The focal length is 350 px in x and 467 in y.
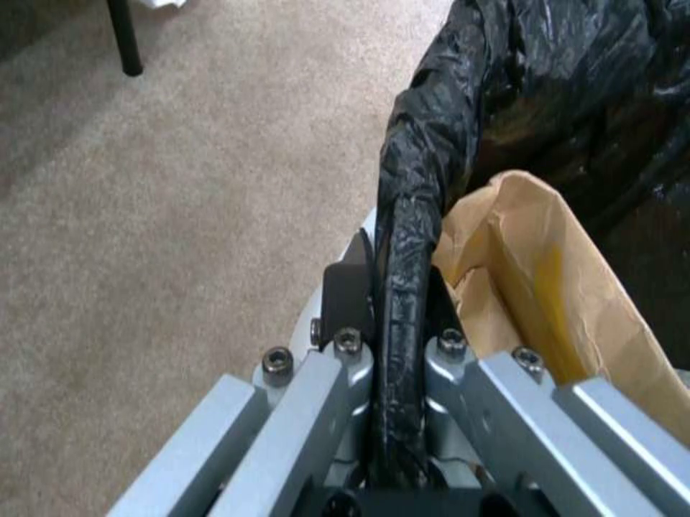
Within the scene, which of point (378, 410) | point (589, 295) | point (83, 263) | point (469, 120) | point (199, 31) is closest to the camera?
point (378, 410)

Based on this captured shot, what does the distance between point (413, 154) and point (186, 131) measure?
1.521 feet

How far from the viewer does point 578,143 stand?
167 millimetres

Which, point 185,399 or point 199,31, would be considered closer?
point 185,399

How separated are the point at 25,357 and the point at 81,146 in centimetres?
20.5

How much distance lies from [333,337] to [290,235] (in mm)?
381

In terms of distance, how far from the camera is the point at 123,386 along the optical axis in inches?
13.75

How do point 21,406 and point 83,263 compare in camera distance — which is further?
point 83,263

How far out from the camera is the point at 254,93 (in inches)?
21.53

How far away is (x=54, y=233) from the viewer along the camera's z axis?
0.391 meters

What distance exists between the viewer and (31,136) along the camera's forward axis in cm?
42.8

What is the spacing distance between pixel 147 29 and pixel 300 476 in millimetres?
634

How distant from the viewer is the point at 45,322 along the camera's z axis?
1.161 ft

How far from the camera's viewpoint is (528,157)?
16.5 centimetres

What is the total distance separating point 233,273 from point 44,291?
0.188 metres

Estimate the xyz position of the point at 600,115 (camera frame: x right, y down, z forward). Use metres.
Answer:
(0.115, -0.047, 0.159)

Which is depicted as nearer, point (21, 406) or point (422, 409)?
point (422, 409)

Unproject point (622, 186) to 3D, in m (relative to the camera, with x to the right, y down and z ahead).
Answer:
(0.139, -0.026, 0.177)

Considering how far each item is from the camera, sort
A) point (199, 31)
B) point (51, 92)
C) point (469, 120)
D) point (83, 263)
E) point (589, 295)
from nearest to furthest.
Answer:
point (469, 120), point (589, 295), point (83, 263), point (51, 92), point (199, 31)

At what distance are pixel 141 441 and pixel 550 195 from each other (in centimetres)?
37.1

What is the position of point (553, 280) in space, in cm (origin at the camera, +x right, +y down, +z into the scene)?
(8.9, 0.8, 15.1)

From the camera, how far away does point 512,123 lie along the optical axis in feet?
0.477

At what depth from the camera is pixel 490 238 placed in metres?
0.170
